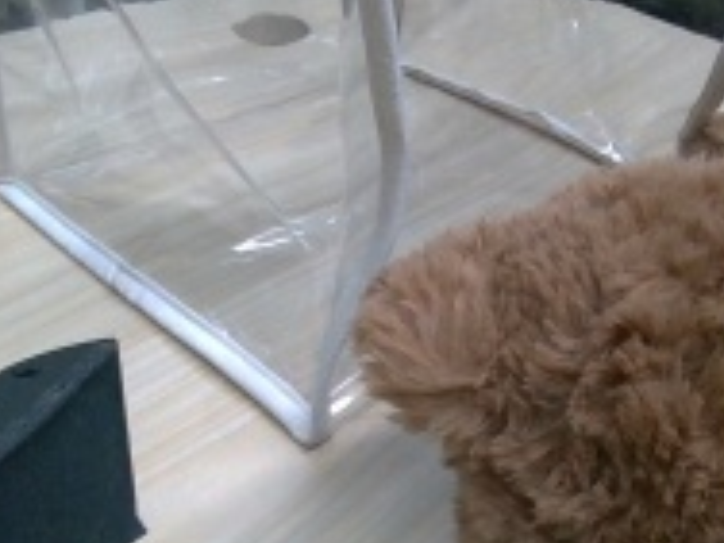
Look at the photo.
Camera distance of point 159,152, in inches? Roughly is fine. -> 16 inches
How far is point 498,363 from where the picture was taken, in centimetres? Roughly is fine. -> 17 centimetres
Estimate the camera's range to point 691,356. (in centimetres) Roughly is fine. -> 15 centimetres
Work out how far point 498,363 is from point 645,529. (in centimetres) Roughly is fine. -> 4 centimetres
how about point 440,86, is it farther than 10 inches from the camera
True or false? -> True
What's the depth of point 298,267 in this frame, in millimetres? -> 342 millimetres
